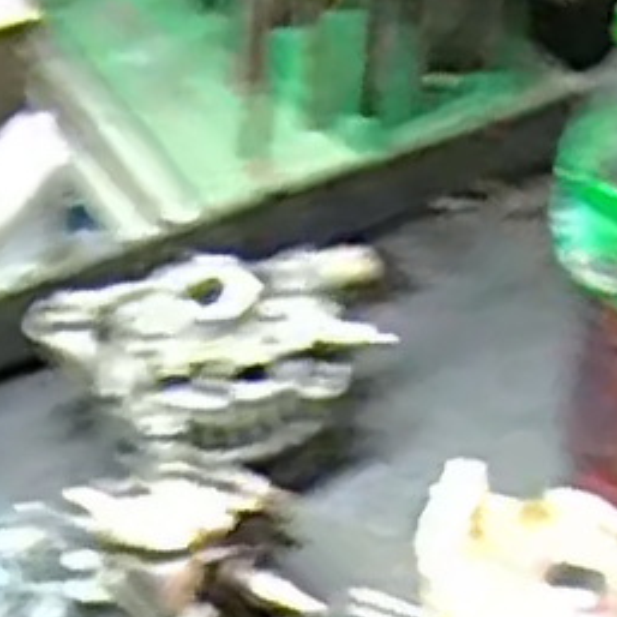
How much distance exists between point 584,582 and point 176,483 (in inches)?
7.36

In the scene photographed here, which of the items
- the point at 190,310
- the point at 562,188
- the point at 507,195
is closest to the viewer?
the point at 562,188

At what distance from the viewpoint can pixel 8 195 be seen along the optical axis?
1.648 meters

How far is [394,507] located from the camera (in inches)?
30.78

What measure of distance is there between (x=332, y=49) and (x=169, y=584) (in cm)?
24.7

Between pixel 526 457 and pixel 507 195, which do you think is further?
pixel 507 195

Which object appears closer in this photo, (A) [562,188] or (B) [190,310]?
(A) [562,188]

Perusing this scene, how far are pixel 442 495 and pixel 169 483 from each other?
0.412 feet

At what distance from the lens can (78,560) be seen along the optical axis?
708mm

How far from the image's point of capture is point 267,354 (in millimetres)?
746

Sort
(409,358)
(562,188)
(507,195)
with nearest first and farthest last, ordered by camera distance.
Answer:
(562,188) → (409,358) → (507,195)

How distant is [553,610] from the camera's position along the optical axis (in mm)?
694

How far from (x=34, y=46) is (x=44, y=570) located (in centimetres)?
55.7

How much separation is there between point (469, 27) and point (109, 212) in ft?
1.517

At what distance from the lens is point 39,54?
118.4cm

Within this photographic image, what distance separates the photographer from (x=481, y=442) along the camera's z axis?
81.3cm

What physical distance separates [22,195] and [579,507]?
3.359ft

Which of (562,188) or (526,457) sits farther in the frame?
(526,457)

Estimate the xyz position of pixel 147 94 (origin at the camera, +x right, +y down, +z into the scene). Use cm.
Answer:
(-11.3, -15.0, 110.2)

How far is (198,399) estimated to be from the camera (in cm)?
74.9

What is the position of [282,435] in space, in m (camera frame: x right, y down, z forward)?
(-0.013, 0.061, 0.759)

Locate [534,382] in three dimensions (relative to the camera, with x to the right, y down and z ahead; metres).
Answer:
(0.118, 0.039, 0.832)

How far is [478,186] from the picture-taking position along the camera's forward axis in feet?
3.046
